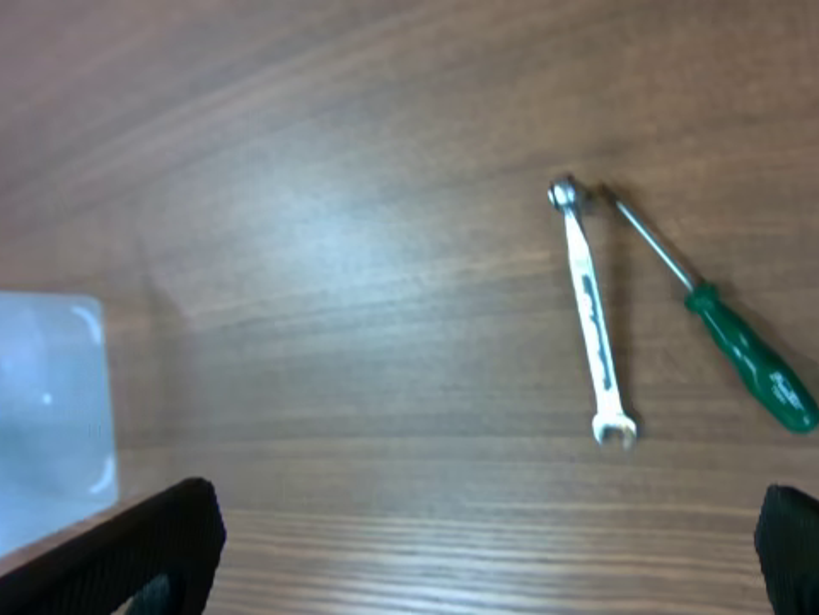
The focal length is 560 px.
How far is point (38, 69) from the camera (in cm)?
43.4
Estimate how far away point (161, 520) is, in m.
0.08
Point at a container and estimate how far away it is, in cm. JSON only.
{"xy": [33, 455], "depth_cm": 36.2}
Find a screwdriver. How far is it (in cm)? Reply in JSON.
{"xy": [772, 381], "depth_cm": 22.3}
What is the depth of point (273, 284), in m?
0.35
